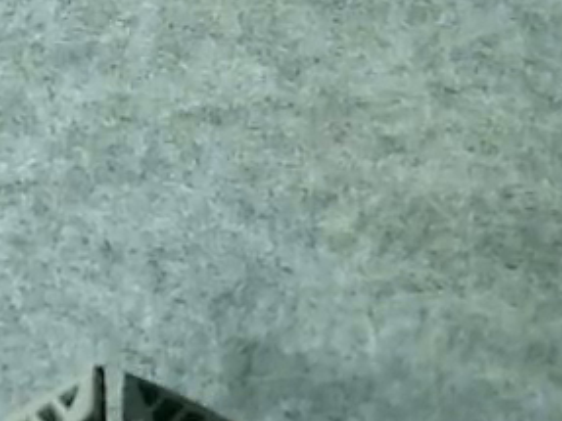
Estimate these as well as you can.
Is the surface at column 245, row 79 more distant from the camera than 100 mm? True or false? true
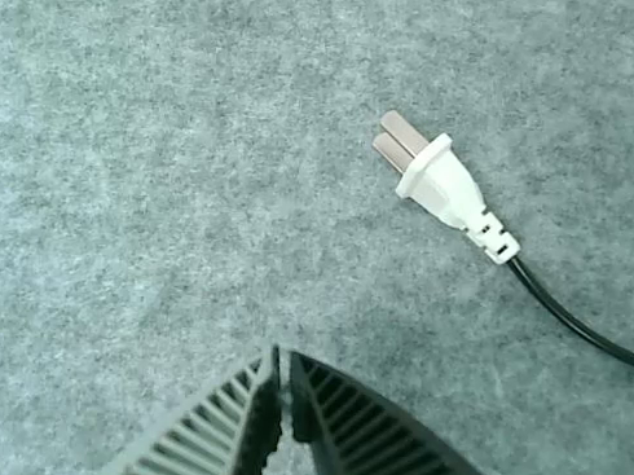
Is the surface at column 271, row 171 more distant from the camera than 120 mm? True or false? true
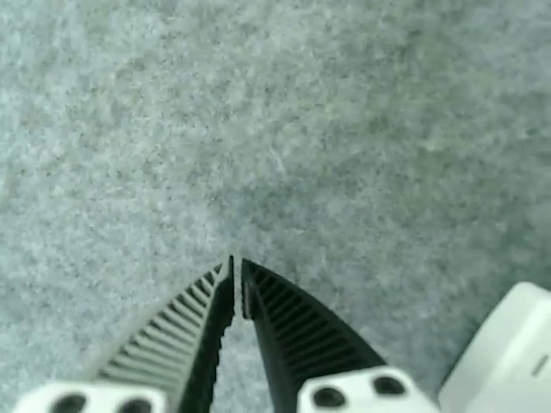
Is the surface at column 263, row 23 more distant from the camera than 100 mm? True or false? true
